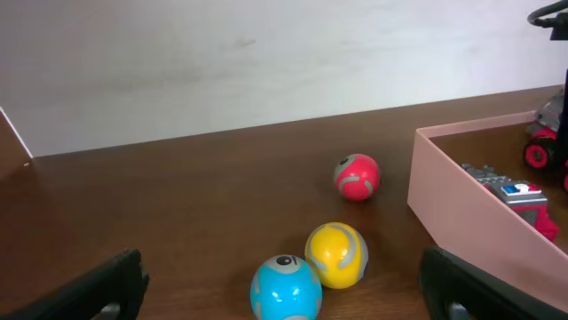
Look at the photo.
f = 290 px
Q: Scanning the photo from top to bottom, which of the yellow ball at (335,245) or the red ball at (358,170) would you reach first?
A: the red ball
Q: In OpenGL-style texture coordinates with v = 0 at the bottom of the image, which has the smaller v, the red ball at (358,170) or the yellow ball at (335,245)?
A: the yellow ball
